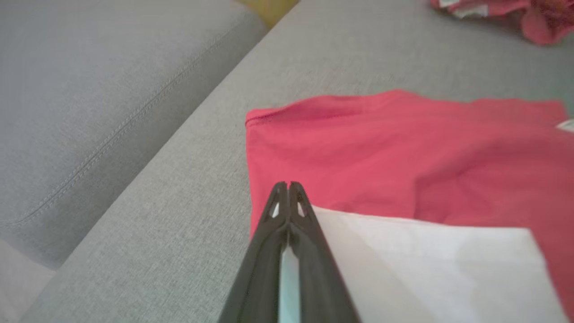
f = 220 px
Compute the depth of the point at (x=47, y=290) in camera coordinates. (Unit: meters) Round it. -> 0.17 m
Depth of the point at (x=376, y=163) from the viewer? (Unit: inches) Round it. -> 5 in
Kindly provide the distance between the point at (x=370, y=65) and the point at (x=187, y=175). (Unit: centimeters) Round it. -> 21 cm
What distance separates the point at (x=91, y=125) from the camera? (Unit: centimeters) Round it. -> 29 cm
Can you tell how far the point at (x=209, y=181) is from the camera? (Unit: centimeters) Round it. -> 18 cm
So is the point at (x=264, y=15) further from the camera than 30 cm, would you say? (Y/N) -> Y
